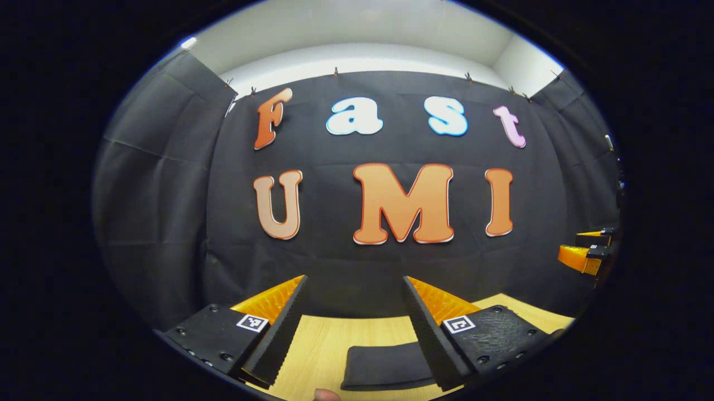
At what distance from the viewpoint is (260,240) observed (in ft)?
1.96

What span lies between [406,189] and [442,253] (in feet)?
0.86

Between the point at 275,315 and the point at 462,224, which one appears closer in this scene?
the point at 275,315

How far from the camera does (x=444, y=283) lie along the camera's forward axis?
49.8 cm

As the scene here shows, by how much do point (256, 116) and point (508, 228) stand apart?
118.7cm

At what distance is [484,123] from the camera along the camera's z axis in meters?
0.53

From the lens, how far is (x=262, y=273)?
1.910 feet

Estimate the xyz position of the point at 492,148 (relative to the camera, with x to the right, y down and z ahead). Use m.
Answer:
(0.537, -0.252, 0.520)

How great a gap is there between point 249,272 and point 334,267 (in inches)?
15.16

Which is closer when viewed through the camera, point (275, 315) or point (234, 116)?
point (275, 315)

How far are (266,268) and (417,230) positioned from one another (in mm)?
567

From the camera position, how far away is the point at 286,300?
4.00 inches

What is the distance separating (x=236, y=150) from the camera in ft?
2.03

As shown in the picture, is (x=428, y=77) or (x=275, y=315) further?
(x=428, y=77)

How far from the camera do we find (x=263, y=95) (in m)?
0.63

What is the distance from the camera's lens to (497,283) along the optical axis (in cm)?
47.0

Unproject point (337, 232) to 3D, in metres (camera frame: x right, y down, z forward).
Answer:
(-0.061, 0.097, 0.544)

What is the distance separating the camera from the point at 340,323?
1.576 feet

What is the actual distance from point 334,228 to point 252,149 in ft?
1.69

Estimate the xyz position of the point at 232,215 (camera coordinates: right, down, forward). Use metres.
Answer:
(-0.508, 0.050, 0.601)

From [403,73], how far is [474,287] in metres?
1.04
